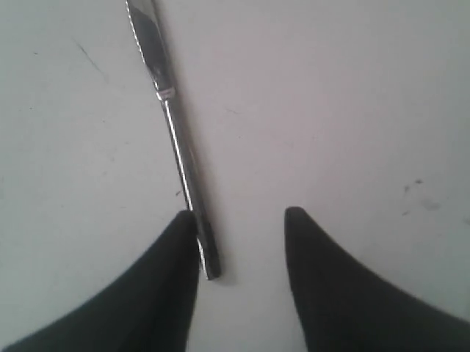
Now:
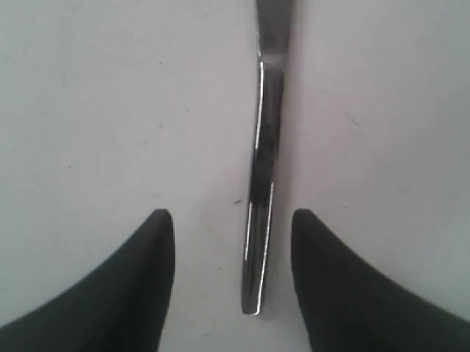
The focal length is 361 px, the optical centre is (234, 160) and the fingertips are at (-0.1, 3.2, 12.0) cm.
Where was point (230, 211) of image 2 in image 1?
[174, 202]
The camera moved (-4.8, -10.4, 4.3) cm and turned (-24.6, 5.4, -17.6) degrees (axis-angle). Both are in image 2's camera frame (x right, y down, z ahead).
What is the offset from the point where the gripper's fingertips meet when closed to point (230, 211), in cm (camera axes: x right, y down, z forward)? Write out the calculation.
Same point in image 1: (174, 202)
Lens distortion: small
Corrected for the turn = (174, 202) rotated by (24.6, -5.4, 17.6) degrees = (148, 17)
Disparity in y = 17 - 211 = -194 px
Pixels from centre = 17 - 160 = -143 px
Depth = (focal length * move down - pixels from centre * move ahead) / disparity = (361 * (-10.4) - (-143) * 4.3) / (-194) = (-3754.4 - (-614.9)) / (-194) = -3139.5 / (-194) = 16.2 cm
Right of the camera = (x - centre x) * depth / focal length = (230 - 234) * 16.2 / 361 = -0.2 cm
Down from the camera = (y - centre y) * depth / focal length = (211 - 160) * 16.2 / 361 = 2.3 cm
Offset = (right, down, depth) - fingertips = (-0.2, 2.3, 16.2) - (-0.1, 3.2, 12.0) = (-0.1, -0.9, 4.2) cm
Between the fingers? no
